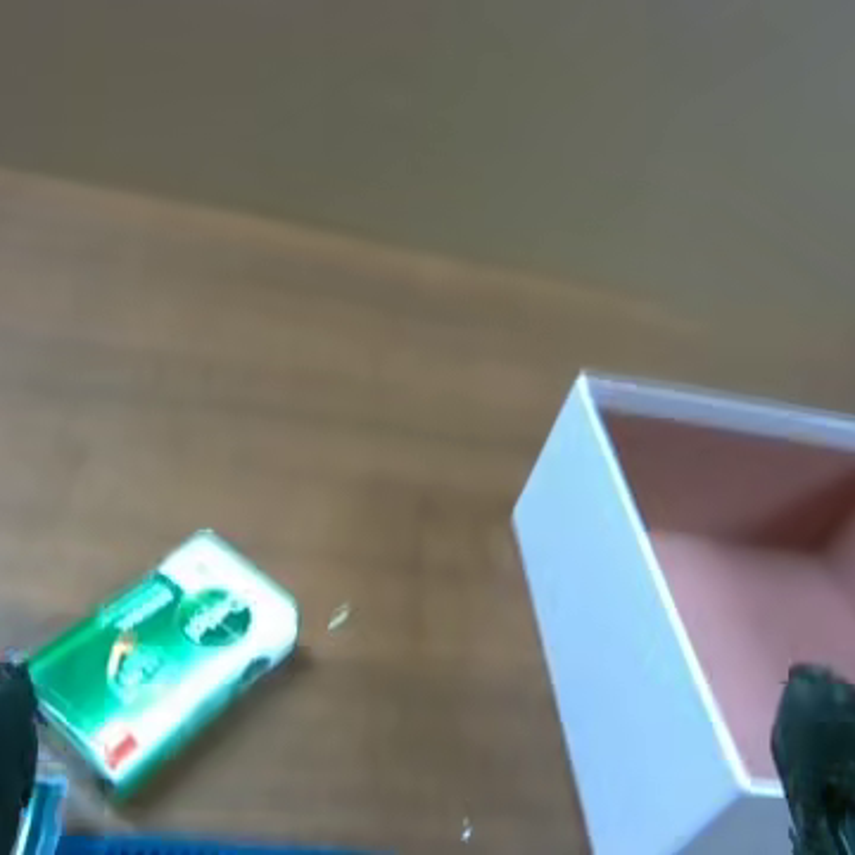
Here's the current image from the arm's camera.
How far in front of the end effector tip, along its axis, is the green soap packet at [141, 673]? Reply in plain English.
Depth-wise, along the approach, the green soap packet at [141, 673] lies in front of the fingers by 12.5 centimetres.
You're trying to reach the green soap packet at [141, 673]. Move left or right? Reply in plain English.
The lateral correction needed for the green soap packet at [141, 673] is to the left.
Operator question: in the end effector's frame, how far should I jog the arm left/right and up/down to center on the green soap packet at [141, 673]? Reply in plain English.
The alignment correction needed for the green soap packet at [141, 673] in the gripper's frame is 9.0 centimetres to the left and 11.5 centimetres down.
